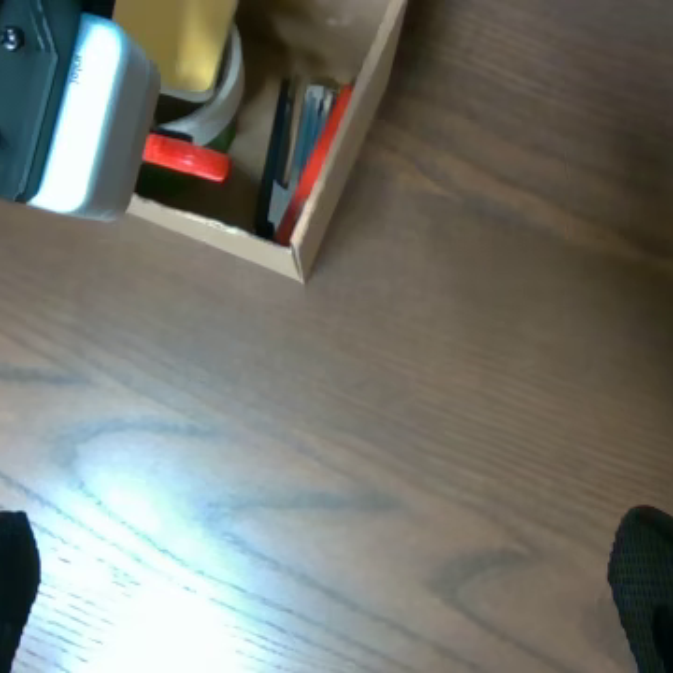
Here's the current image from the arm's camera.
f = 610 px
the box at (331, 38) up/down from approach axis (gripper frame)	up: 8.1 centimetres
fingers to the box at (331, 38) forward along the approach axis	30.5 centimetres
